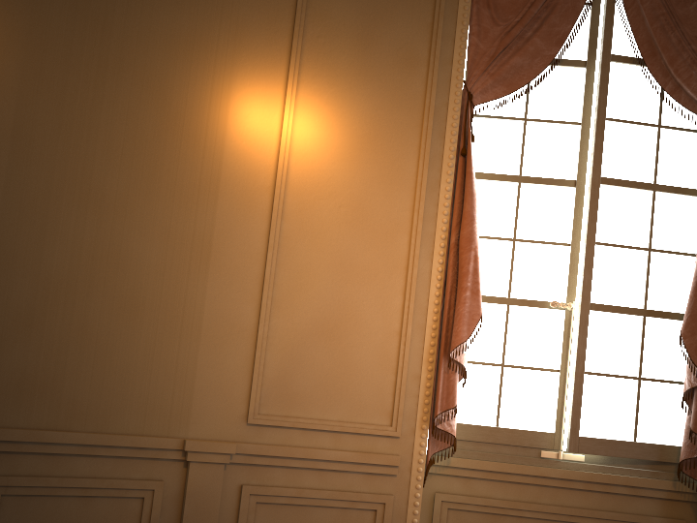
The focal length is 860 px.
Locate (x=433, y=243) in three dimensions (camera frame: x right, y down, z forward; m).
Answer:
(0.40, -0.08, 4.04)

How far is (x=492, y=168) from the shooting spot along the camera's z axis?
4336 mm

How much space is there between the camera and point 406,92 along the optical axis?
162 inches

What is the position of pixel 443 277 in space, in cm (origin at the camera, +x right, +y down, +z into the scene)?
(45, 8, 402)

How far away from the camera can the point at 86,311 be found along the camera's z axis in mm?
3562

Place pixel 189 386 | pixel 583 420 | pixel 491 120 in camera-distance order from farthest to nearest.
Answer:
pixel 491 120 → pixel 583 420 → pixel 189 386

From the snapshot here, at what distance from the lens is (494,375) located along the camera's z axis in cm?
417

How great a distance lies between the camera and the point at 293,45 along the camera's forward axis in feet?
13.1

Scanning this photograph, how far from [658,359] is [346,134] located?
1.84 metres

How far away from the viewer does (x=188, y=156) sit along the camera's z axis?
3.80 meters

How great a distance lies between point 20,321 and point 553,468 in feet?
8.03

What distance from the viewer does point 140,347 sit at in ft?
12.0

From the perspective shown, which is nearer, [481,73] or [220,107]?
[220,107]

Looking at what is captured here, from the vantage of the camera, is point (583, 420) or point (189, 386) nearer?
point (189, 386)

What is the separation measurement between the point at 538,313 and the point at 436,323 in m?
0.57

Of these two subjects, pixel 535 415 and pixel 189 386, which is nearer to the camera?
pixel 189 386

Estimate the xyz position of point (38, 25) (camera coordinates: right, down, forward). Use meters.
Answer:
(-1.21, -0.92, 3.54)

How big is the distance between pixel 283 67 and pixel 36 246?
1.34 meters

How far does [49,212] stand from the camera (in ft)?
11.5

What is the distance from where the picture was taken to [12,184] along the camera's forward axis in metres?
3.45

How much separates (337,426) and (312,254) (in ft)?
2.59

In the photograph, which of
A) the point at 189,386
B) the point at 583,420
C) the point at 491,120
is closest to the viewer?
the point at 189,386

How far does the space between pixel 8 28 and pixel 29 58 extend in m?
0.13
